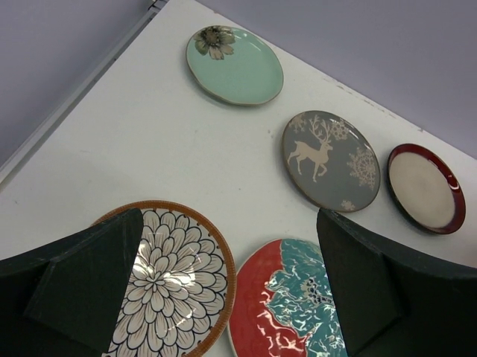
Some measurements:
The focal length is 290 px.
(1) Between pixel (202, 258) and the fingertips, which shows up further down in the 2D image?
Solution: Pixel (202, 258).
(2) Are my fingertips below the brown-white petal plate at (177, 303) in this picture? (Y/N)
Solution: N.
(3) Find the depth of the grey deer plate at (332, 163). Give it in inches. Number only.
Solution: 21.5
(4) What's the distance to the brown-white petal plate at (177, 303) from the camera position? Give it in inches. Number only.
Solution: 14.1
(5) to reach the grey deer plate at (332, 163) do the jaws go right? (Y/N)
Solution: Y.
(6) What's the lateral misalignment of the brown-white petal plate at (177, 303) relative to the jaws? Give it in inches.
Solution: 2.8 left
